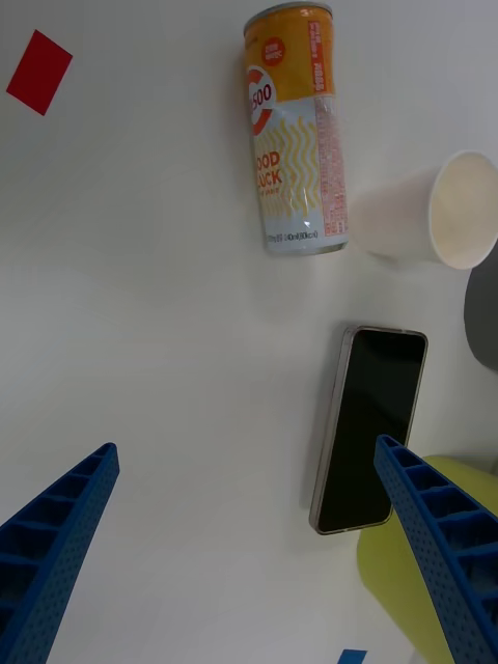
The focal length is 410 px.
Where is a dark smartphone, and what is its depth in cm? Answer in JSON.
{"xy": [376, 381], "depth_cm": 30.2}
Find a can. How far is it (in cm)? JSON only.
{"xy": [300, 171], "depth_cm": 23.3}
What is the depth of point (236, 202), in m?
0.27
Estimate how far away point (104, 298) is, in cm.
24.2
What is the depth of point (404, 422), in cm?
32.3
